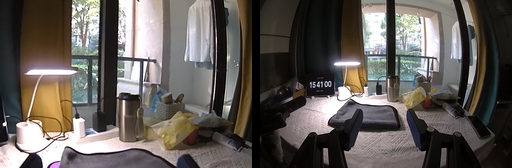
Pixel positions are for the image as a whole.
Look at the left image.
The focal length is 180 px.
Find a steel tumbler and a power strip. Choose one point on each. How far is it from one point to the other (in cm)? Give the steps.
Steel tumbler: pixel (129, 117), depth ~ 59.6 cm
Power strip: pixel (92, 132), depth ~ 64.2 cm
Gap in the image plane ~ 13.9 cm
Depth gap = 64.2 - 59.6 = 4.6 cm
Straight-line distance = sqrt(gap in the image plane**2 + depth gap**2) = sqrt(13.9**2 + 4.6**2) = 14.6 cm
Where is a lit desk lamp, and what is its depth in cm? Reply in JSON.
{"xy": [30, 132], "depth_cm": 53.8}
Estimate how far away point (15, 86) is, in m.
0.566
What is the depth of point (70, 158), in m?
0.424
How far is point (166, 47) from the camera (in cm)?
236.0
